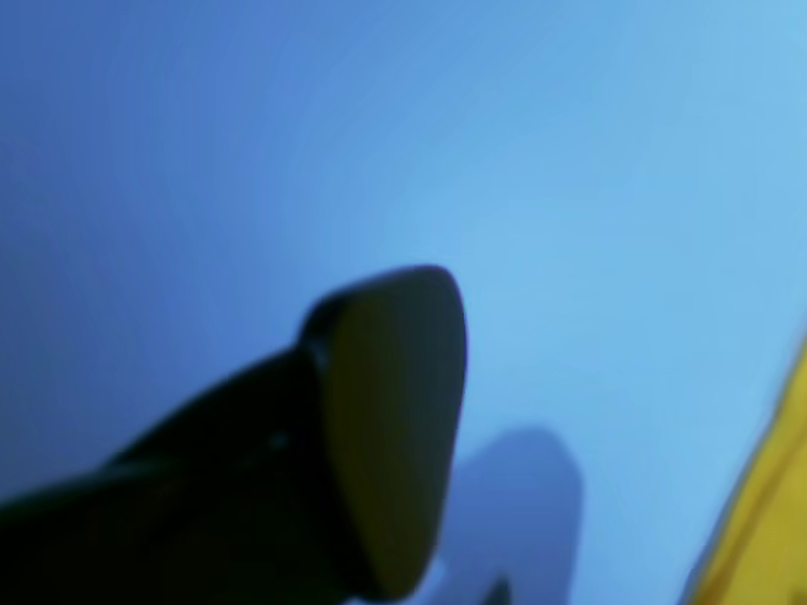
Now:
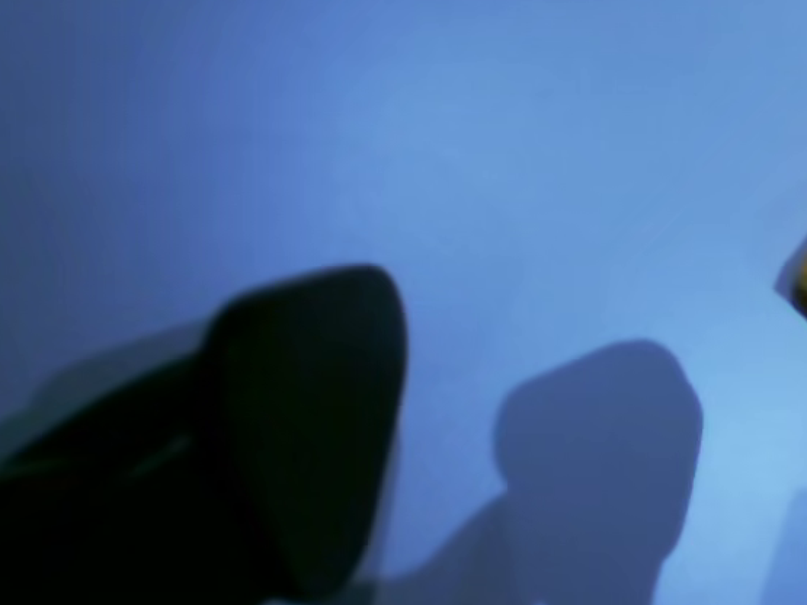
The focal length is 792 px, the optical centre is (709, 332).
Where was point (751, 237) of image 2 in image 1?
[586, 599]
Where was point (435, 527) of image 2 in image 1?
out of view
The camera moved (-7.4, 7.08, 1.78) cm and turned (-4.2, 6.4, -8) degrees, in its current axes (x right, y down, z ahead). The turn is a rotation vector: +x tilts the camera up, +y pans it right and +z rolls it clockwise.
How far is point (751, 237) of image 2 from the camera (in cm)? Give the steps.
Same point in image 1: (586, 599)
Lens distortion: small
With the camera's turn undone = (586, 599) rotated by (4.2, -6.4, 8) degrees = (465, 516)
Disparity in x = 465 − 751 = -286 px
Pixels from centre = 465 − 709 = -244 px
Depth = (focal length × move right − pixels from centre × move ahead) / disparity = (792 × (-7.4) − (-244) × 1.78) / (-286) = (-5860.8 − (-434.32)) / (-286) = -5426.48 / (-286) = 19.0 cm
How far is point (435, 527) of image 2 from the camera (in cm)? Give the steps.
Same point in image 1: out of view, so can't triangulate
Depth by eye ≈ 15.4 cm
